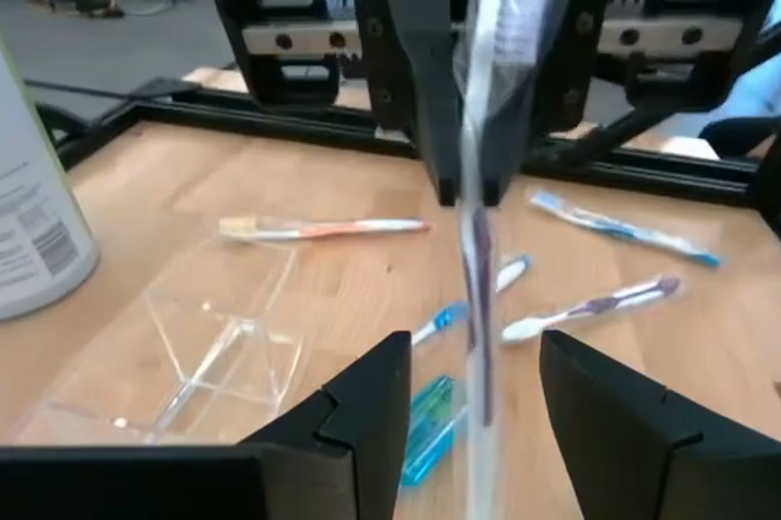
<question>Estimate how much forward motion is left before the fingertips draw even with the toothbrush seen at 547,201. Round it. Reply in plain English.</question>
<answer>Projected onto the approach axis, the distance from the fingertips to the toothbrush seen at 547,201 comes to 0.38 m.</answer>
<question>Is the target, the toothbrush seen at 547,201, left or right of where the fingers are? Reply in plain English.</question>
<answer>To center on the toothbrush seen at 547,201, the arm must translate right.</answer>
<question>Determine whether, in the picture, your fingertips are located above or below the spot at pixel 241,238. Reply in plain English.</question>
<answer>The fingertips appear below the spot at pixel 241,238 in the picture.</answer>
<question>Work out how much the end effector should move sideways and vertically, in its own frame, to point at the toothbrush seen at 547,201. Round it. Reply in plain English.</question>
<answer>To center the toothbrush seen at 547,201 on the tool axis, the gripper moves 0.11 m to the right and 0.05 m down.</answer>
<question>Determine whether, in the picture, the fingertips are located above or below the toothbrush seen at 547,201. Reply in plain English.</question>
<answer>The fingertips appear below the toothbrush seen at 547,201 in the picture.</answer>
